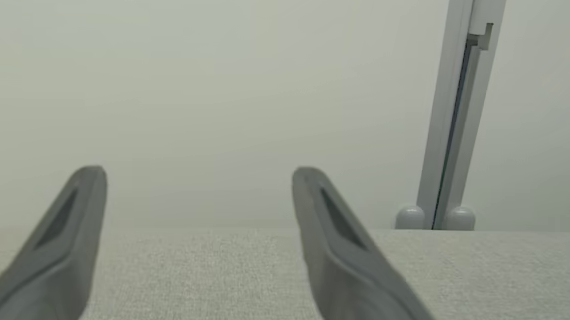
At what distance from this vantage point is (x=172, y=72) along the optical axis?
0.651 meters

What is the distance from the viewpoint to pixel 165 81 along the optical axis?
655 millimetres

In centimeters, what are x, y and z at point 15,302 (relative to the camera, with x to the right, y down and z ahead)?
(-3.9, 2.1, 6.7)

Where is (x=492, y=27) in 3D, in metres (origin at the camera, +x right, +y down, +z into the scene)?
(0.263, -0.171, 0.662)

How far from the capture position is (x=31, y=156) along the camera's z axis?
683mm

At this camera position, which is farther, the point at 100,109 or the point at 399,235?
the point at 100,109

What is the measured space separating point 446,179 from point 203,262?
480 millimetres

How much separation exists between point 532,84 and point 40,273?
73.3cm

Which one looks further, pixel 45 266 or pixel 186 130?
pixel 186 130

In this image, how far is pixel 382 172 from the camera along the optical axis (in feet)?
2.400

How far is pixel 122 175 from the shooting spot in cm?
70.3

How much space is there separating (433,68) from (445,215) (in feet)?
0.748

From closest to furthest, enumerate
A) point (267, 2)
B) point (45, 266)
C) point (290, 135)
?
1. point (45, 266)
2. point (267, 2)
3. point (290, 135)

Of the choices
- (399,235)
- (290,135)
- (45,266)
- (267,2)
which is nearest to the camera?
(45,266)

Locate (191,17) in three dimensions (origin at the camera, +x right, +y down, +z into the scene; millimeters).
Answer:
(-121, -187, 625)

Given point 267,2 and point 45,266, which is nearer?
point 45,266

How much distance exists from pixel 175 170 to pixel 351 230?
642 mm

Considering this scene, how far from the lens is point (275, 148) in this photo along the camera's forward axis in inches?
27.77

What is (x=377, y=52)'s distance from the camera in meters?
0.661

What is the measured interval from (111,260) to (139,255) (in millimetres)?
23

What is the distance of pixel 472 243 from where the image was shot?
1.432ft

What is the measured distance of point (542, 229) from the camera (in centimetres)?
79.0

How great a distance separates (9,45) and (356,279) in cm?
68.6
